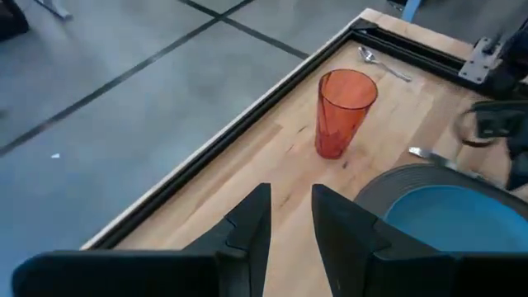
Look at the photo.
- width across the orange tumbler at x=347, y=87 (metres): 0.078
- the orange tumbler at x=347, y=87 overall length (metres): 0.147
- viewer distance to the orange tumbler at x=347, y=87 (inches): 18.1
